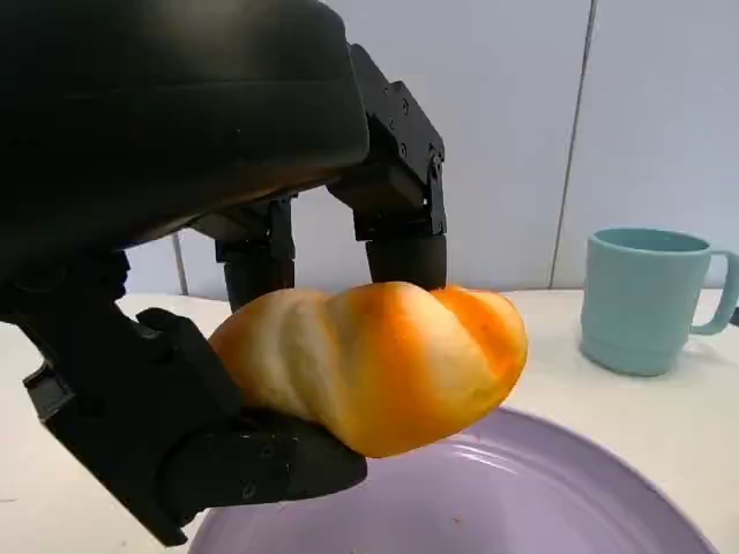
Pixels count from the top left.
<question>Distance of the plate @ x=531, y=507 from camera < 4.8 inches?</question>
<answer>No</answer>
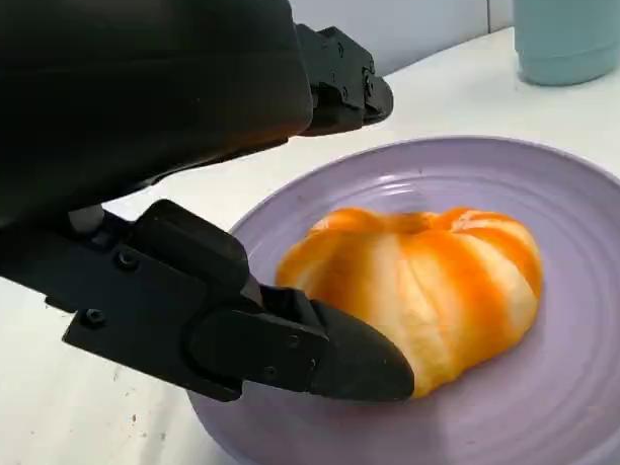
<question>Distance of the bread @ x=423, y=290 from camera < 2.2 inches?</question>
<answer>No</answer>
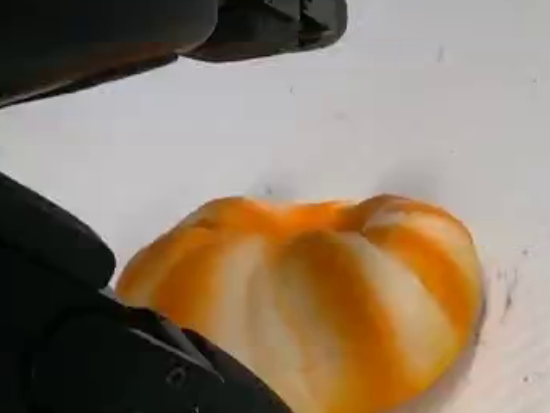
<question>Distance of point x=397, y=36 from camera < 9.8 inches?</question>
<answer>No</answer>
